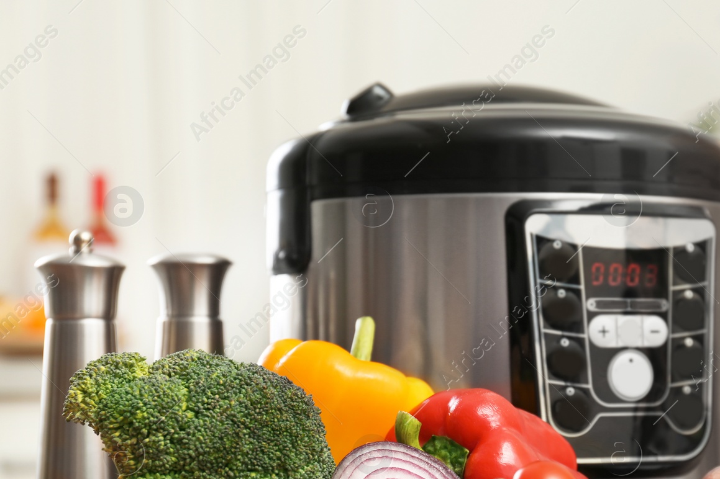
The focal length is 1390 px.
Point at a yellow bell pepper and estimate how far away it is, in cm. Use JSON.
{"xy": [348, 387], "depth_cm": 75.1}
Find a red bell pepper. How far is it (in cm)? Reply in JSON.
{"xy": [496, 438], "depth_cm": 69.3}
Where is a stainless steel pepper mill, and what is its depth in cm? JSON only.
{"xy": [71, 353], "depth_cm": 75.0}
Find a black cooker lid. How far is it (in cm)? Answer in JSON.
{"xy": [501, 149], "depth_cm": 76.6}
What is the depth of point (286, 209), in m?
0.823
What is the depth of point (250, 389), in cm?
66.2
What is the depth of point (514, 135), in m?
0.765
